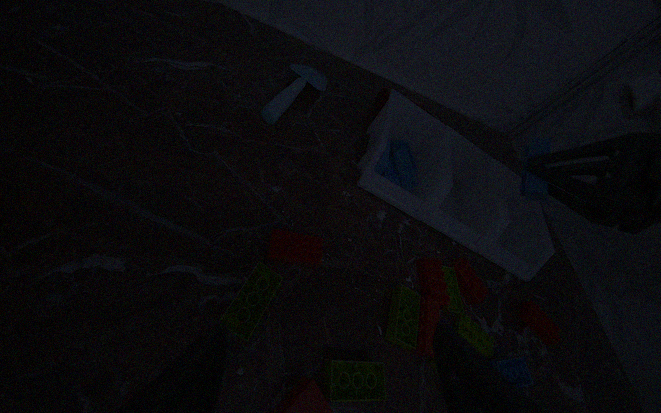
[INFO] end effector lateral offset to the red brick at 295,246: left by 3.7 cm
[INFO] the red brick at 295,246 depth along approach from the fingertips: 16.3 cm
